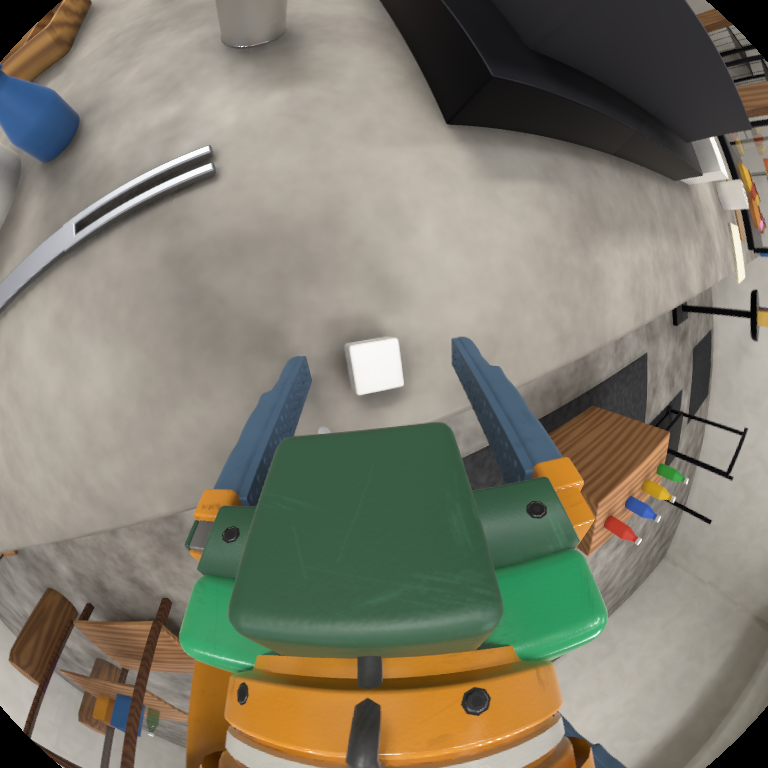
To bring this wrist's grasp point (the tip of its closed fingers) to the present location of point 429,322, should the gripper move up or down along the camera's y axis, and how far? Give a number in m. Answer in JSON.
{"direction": "up", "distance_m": 0.028}

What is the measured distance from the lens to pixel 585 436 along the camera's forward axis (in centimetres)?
136.6

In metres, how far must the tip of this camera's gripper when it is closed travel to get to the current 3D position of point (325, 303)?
0.052

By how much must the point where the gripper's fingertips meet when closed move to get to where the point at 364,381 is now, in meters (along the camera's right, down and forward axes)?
(-0.009, 0.012, 0.007)

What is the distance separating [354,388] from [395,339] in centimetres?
3.8

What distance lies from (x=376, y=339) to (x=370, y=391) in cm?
3.2

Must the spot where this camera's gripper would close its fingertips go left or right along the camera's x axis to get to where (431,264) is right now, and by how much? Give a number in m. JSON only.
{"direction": "right", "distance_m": 0.035}

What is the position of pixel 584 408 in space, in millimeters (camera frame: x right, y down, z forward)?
(1249, 153, 1592)

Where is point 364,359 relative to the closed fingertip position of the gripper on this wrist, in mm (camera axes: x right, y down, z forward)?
(-9, 0, 5)

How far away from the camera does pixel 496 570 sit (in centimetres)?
4.5

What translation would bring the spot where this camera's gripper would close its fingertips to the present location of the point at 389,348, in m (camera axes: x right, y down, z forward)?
(0.006, -0.007, 0.007)

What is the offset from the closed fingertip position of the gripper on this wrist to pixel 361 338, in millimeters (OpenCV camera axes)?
(-12, -16, 24)

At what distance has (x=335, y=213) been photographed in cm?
17.1

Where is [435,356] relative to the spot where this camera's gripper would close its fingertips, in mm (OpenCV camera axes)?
(38, -6, 40)

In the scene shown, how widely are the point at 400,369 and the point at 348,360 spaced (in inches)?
1.25

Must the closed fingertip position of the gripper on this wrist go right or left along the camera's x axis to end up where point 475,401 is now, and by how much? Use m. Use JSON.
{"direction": "right", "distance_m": 0.042}

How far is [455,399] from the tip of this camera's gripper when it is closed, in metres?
0.080

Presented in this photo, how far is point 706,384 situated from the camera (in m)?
2.506

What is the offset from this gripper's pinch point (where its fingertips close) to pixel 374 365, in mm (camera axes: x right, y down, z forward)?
(-3, 3, 7)

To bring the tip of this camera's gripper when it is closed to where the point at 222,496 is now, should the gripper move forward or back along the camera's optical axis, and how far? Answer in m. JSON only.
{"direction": "back", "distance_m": 0.092}
